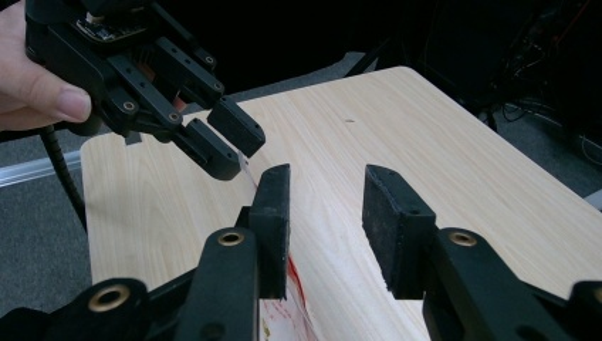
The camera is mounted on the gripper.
### Can you tell how far the spot at x=459, y=138 is from the camera? In cm, please.
approx. 48.9 cm

### Measure the spot at x=193, y=212 to the spot at x=585, y=253, straight line. In cm, please.
approx. 47.1 cm

### Is the spot at x=432, y=324 in excess of 20 cm from the lens? True or false?
false

### Which sits in front relative to the camera, the spot at x=331, y=267 or the spot at x=212, y=186?
the spot at x=331, y=267

